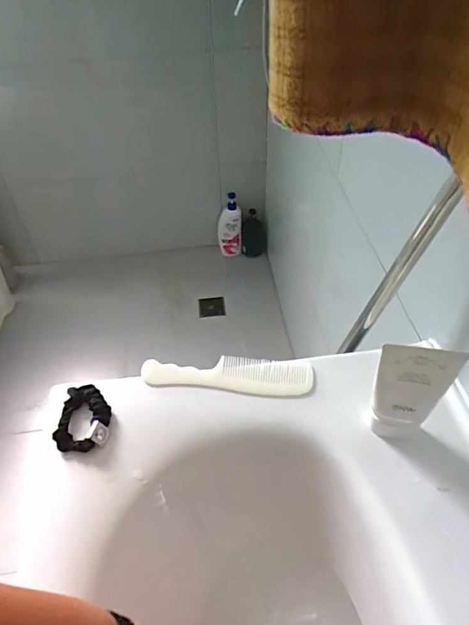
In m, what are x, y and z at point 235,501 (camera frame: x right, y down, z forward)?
(0.001, 0.219, 0.522)

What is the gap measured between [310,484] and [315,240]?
1430mm

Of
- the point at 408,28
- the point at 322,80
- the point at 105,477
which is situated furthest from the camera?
the point at 105,477

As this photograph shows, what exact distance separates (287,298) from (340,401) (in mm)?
1379

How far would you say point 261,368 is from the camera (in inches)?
23.05

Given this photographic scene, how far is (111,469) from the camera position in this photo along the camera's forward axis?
503 millimetres

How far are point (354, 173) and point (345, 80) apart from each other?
4.853 ft

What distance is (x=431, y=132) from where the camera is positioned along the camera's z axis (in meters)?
0.25

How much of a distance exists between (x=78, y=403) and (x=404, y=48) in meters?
0.48

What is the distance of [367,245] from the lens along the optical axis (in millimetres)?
1809

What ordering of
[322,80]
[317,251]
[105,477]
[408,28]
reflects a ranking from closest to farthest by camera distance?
[408,28]
[322,80]
[105,477]
[317,251]

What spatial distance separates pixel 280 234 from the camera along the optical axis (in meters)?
1.89

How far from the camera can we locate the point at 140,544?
493 mm

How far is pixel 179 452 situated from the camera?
1.725 ft

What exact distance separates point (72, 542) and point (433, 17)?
53.8 centimetres

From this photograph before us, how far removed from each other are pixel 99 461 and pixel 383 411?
0.32 metres

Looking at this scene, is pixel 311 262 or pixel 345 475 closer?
pixel 345 475

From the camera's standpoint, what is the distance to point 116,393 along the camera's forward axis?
22.05 inches

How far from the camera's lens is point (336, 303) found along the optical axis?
6.132 ft

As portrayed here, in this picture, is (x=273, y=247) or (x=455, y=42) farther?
(x=273, y=247)

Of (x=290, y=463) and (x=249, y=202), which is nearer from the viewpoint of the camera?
(x=290, y=463)

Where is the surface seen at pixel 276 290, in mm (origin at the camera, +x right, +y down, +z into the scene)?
(179, -92, 1936)

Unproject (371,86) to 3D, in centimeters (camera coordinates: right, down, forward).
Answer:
(7.1, -11.7, 23.5)
